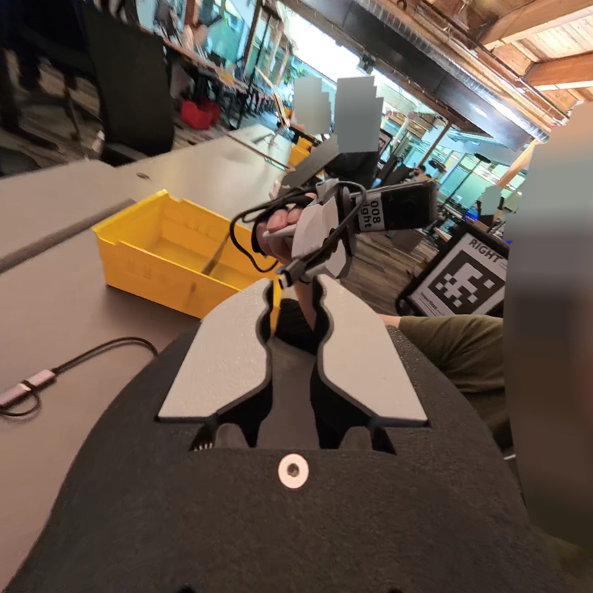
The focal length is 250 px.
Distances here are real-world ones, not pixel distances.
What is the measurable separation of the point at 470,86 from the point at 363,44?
209.9cm

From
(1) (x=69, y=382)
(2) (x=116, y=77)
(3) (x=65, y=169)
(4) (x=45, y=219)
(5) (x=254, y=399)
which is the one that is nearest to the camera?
(5) (x=254, y=399)

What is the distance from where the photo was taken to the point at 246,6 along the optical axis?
4951mm

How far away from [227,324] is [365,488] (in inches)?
2.57

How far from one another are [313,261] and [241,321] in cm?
10.3

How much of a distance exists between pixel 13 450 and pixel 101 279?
253 millimetres

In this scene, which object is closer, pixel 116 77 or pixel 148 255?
pixel 148 255

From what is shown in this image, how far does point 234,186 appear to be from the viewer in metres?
1.053

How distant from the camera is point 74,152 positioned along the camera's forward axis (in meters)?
1.942

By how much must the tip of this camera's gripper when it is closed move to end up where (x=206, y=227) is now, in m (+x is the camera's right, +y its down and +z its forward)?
(-0.193, -0.140, 0.389)

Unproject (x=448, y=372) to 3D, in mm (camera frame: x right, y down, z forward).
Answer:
(243, 122, 398)

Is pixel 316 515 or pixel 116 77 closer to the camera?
pixel 316 515

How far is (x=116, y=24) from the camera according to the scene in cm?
96.1

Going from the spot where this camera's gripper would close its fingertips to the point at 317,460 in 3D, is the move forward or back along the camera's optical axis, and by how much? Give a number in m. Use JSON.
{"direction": "back", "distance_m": 0.093}

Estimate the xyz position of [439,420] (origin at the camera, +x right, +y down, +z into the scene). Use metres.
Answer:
(0.036, 0.031, 0.063)

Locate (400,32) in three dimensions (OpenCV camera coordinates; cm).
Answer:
(181.1, -458.6, 432.4)

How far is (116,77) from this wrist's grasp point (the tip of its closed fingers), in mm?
1426

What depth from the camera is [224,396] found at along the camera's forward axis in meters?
0.067

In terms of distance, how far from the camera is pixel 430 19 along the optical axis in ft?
13.145

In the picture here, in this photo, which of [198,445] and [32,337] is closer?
[198,445]

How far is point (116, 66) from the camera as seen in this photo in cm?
99.6

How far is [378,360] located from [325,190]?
0.549ft

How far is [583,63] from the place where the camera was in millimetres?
3605

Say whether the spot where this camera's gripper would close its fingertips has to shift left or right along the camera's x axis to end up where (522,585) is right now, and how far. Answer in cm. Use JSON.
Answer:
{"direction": "right", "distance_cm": 3.5}

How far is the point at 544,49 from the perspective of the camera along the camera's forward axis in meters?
3.921

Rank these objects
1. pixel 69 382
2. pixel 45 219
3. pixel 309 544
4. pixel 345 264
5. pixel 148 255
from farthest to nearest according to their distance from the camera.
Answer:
pixel 45 219 > pixel 148 255 > pixel 69 382 > pixel 345 264 > pixel 309 544

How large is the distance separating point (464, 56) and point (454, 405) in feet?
21.009
